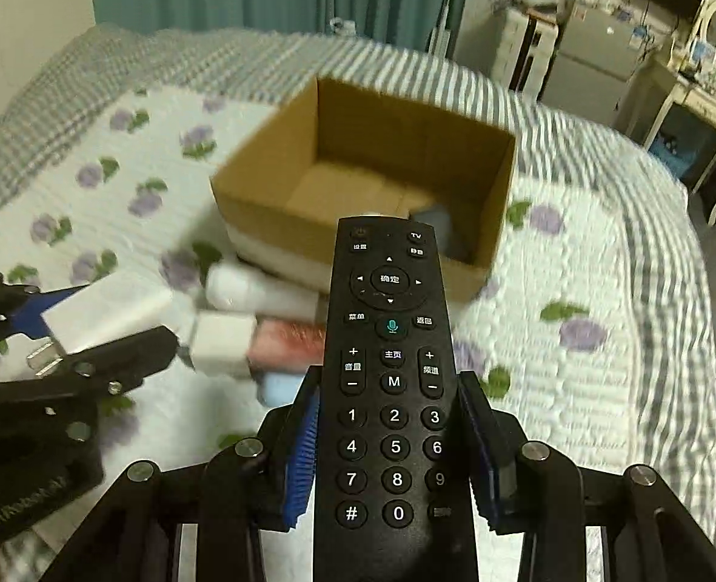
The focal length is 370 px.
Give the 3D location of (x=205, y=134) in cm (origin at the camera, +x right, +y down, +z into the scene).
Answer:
(-20.8, -20.6, 44.2)

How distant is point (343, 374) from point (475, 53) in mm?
2358

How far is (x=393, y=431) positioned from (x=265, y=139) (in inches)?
11.44

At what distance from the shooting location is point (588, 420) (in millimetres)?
245

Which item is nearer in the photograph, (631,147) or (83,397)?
(83,397)

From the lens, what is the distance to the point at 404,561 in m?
0.07

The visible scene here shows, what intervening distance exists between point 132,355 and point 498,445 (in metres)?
0.12

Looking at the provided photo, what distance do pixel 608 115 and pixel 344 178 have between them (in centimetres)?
188.6

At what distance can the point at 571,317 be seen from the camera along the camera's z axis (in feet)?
1.01

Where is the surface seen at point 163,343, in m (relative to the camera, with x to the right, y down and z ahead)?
(-0.076, 0.021, 0.131)

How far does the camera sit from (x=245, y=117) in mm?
454

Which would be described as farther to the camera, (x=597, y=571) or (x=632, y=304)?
(x=632, y=304)

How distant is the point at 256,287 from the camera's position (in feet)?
1.01

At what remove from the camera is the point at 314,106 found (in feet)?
1.21

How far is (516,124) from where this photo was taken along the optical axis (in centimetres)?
49.0

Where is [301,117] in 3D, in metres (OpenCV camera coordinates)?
(-0.061, -0.176, 0.351)

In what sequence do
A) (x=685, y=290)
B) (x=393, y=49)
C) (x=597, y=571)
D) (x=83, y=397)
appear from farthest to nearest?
(x=393, y=49), (x=685, y=290), (x=597, y=571), (x=83, y=397)

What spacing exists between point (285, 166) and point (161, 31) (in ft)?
2.38

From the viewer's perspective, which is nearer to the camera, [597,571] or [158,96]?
[597,571]

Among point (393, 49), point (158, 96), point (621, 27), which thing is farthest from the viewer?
point (621, 27)

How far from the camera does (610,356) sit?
270mm

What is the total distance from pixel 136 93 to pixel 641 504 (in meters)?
0.70

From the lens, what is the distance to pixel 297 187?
0.41 m
